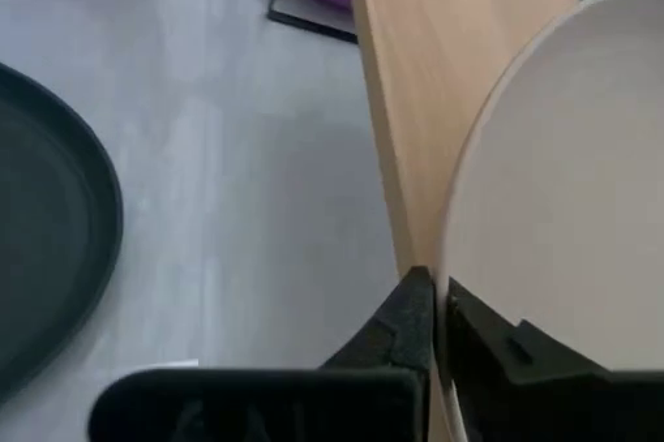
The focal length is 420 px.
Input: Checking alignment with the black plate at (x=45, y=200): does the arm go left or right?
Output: Left
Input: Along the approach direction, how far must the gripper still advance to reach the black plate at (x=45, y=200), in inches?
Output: 4.1 inches
